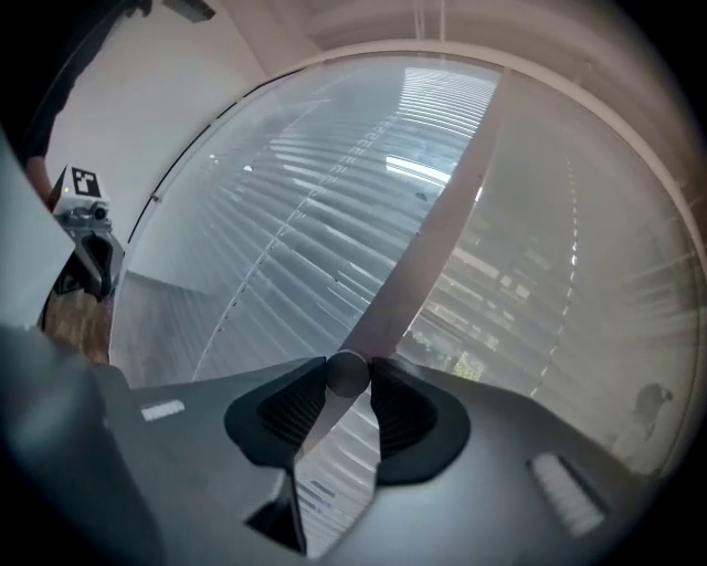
**Question:** For this image, determine the depth of pixel (x=330, y=415).
**Answer:** 10.0 cm

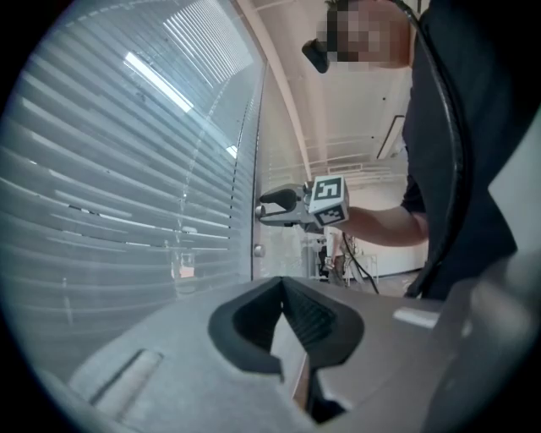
**Question:** For this image, determine the depth of pixel (x=380, y=205).
**Answer:** 282.6 cm

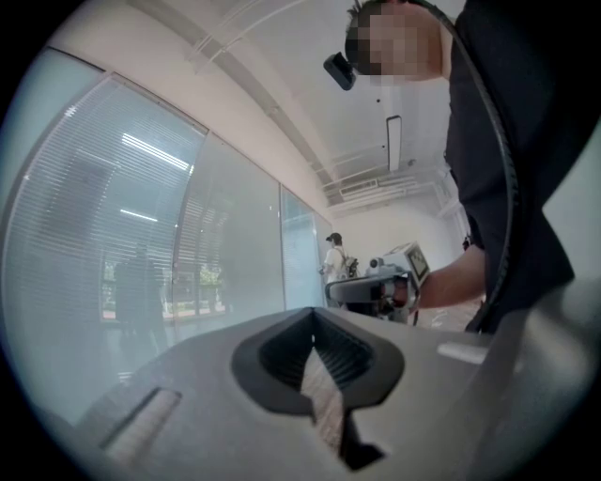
**Question:** For this image, determine the depth of pixel (x=273, y=157).
**Answer:** 171.6 cm

